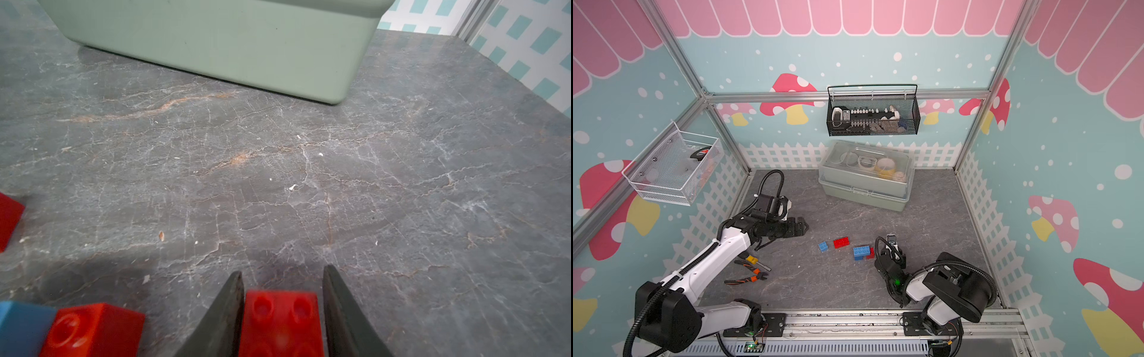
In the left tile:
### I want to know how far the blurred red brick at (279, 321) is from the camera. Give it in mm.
About 73 mm.

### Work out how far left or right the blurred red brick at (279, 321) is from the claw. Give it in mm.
Left by 1 mm.

